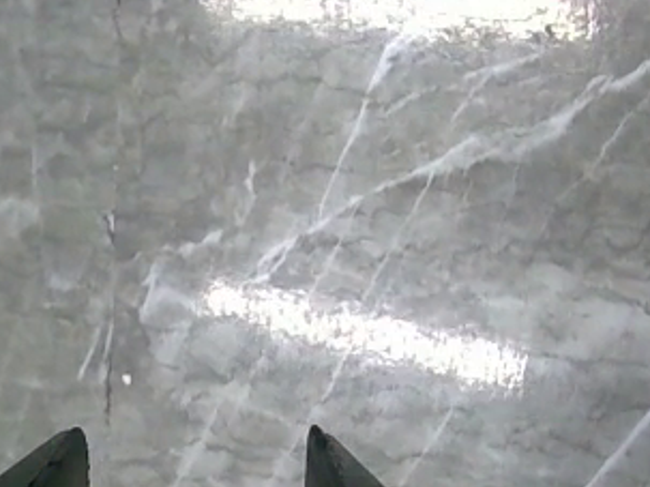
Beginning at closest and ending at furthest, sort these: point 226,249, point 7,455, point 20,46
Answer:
point 226,249
point 20,46
point 7,455

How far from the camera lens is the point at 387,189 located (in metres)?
0.241

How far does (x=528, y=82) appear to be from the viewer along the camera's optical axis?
0.221 m

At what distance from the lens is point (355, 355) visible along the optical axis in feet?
0.829

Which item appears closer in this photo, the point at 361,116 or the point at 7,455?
the point at 361,116

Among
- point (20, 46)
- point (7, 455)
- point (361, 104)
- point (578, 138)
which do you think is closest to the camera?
point (578, 138)

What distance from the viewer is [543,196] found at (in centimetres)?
22.3

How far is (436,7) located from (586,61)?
4.0 centimetres

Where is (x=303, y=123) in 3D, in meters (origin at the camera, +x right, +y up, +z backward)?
(-0.007, 0.034, -0.249)

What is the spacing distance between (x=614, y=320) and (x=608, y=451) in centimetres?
3.5

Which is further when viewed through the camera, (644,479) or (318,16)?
(318,16)

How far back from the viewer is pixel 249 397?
271mm

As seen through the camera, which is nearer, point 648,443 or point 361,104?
point 648,443

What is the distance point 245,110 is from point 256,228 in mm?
35

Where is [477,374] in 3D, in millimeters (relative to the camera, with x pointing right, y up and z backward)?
(42, -36, -237)

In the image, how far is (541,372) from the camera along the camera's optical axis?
23.0 cm

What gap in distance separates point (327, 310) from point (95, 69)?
0.363 ft

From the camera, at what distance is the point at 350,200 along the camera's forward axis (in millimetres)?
246

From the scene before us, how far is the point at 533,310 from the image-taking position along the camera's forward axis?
228 millimetres

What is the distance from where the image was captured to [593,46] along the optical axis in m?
0.214

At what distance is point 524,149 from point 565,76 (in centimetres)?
1.9

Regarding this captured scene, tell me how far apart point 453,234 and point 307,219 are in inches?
1.72

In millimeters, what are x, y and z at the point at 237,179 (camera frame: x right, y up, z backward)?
(-27, 19, -261)
